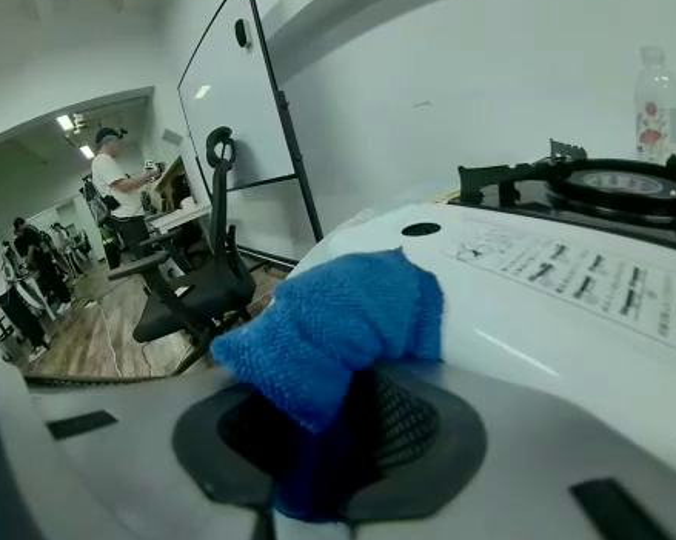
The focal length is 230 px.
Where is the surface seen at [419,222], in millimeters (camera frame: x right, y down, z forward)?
(51, -29, 137)

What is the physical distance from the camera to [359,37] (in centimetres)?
61.6

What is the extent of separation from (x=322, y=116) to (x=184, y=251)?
8.347 feet

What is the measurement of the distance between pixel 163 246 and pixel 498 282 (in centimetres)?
148.7

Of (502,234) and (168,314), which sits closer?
(502,234)

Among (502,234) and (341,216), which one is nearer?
(502,234)

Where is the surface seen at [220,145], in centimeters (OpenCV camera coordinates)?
(-57.7, -58.9, 94.7)

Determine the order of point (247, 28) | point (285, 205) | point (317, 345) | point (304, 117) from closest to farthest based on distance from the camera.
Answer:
1. point (317, 345)
2. point (247, 28)
3. point (304, 117)
4. point (285, 205)

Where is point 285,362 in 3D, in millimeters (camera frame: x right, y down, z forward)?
(-18, 32, 78)

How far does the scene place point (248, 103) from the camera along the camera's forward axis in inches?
30.38

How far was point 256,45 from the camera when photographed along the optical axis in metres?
0.58

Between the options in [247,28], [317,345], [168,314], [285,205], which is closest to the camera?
[317,345]

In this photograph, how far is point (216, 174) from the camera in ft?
2.79

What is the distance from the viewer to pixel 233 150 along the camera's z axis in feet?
3.11

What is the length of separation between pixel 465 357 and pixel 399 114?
2.985 feet

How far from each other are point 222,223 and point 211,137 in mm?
366

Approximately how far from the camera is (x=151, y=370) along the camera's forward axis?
1.29 meters

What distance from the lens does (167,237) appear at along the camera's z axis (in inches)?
43.76

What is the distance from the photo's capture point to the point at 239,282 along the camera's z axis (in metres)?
0.97

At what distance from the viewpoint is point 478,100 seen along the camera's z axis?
53.6 centimetres

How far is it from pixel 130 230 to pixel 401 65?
2080 mm

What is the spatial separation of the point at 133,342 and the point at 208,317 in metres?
1.41

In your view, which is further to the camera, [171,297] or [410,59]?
[171,297]
